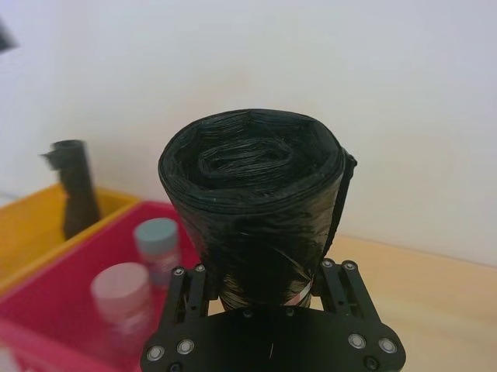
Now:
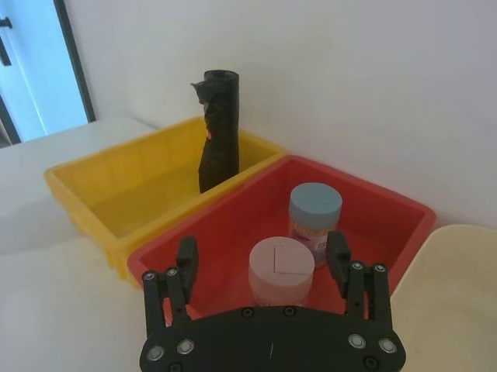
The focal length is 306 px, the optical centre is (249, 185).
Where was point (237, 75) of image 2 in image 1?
[82, 142]
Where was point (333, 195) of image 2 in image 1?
[170, 224]
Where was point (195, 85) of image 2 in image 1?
[45, 155]
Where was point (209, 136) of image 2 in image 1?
[67, 197]
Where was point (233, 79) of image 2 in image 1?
[78, 146]
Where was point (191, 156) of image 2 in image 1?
[57, 218]
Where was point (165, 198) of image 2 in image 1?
[29, 261]
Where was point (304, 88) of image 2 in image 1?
[143, 147]
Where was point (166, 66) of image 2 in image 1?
[22, 139]
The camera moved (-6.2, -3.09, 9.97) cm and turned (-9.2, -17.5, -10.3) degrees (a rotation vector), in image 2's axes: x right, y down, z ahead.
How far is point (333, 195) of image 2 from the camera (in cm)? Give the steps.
Match in image 1: (170, 224)
Lens distortion: small
With the camera's turn undone = (170, 224) rotated by (9.2, 17.5, 10.3) degrees = (264, 168)
Disparity in x = 264 - 333 = -69 px
Pixels from centre = 264 - 249 = 15 px
Depth = (focal length * move right - pixels from centre * move ahead) / disparity = (306 * (-6.2) - 15 * 9.97) / (-69) = (-1897.2 - 149.55) / (-69) = -2046.75 / (-69) = 29.7 cm
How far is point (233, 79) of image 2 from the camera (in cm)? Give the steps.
Match in image 1: (78, 146)
Lens distortion: small
With the camera's turn undone = (78, 146) rotated by (9.2, 17.5, 10.3) degrees = (194, 81)
Disparity in x = 194 - 233 = -39 px
Pixels from centre = 194 - 249 = -55 px
Depth = (focal length * move right - pixels from centre * move ahead) / disparity = (306 * (-6.2) - (-55) * 9.97) / (-39) = (-1897.2 - (-548.35)) / (-39) = -1348.85 / (-39) = 34.6 cm
